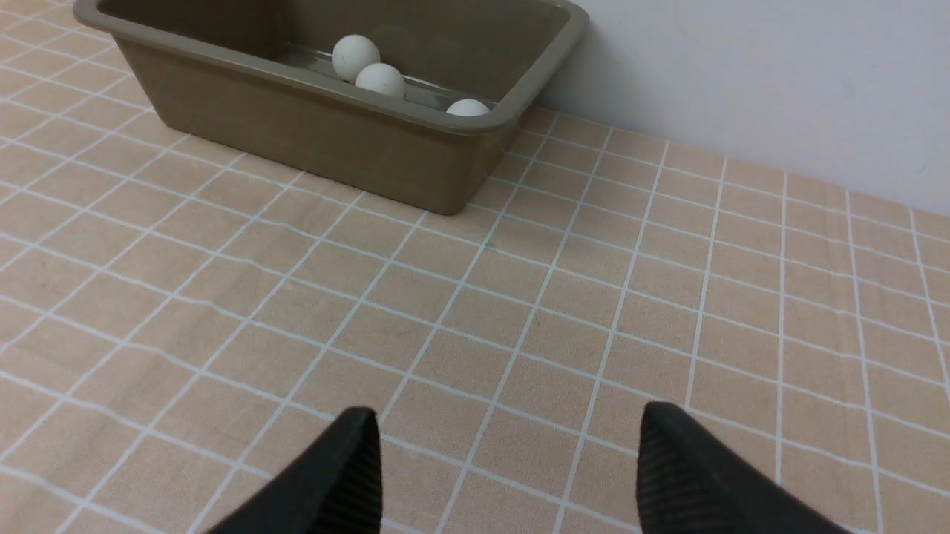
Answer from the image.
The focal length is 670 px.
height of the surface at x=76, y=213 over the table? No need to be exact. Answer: 0.00 meters
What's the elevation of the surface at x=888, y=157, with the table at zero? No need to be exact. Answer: 0.03 meters
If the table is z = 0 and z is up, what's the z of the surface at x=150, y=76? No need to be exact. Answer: 0.05 meters
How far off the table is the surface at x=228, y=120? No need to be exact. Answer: 0.03 meters
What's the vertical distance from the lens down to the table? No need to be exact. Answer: 0.28 meters
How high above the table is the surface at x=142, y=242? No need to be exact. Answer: 0.00 meters
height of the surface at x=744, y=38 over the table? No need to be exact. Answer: 0.09 meters
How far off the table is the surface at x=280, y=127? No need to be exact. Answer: 0.04 meters
